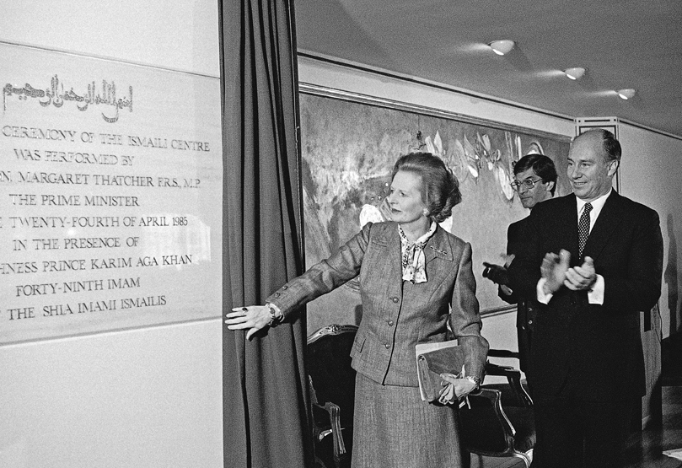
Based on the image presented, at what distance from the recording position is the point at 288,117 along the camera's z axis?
3097mm

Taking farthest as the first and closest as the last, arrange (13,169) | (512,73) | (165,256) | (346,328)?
(512,73) > (346,328) > (165,256) > (13,169)

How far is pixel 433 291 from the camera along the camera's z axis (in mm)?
2690

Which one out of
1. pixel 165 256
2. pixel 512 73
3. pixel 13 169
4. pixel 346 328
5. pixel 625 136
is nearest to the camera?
pixel 13 169

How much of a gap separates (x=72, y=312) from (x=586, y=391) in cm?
190

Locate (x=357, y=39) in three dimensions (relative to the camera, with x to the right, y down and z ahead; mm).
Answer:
(99, -1201, 4398)

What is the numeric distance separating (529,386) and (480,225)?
11.4ft

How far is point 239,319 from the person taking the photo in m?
2.72

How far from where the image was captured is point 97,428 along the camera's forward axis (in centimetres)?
244

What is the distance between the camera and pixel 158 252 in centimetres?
266

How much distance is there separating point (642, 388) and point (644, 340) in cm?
264

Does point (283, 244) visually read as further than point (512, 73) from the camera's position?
No

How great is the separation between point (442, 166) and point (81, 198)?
4.37ft

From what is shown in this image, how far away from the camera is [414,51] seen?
478 cm

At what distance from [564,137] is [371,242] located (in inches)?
226

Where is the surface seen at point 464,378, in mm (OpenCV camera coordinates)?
(453, 531, 2618)

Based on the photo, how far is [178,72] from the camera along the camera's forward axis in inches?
108

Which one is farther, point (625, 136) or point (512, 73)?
point (625, 136)

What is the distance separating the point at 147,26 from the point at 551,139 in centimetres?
583

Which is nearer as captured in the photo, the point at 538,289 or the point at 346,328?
the point at 538,289

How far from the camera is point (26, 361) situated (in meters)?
2.28

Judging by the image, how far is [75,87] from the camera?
2.44m

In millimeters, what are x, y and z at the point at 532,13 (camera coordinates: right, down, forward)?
(1067, -1231, 3976)
